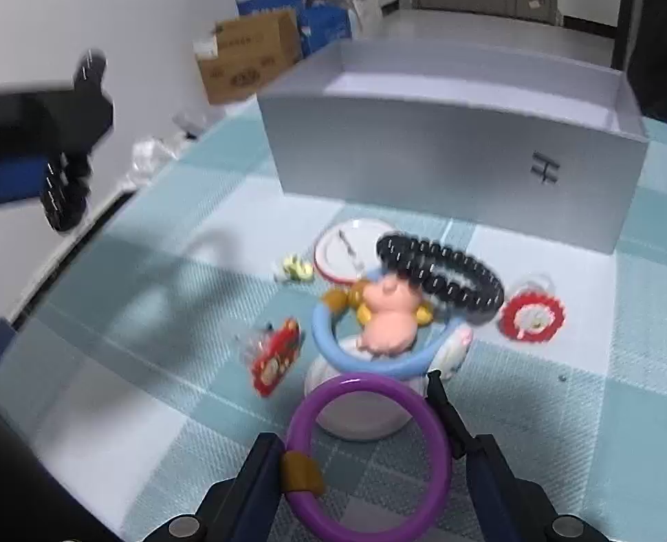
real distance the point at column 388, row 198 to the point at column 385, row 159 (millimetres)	23
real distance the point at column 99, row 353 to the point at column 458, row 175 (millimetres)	190
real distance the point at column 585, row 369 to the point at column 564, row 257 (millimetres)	61
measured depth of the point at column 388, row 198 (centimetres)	21
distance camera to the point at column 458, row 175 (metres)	0.18
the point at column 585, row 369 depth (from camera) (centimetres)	13
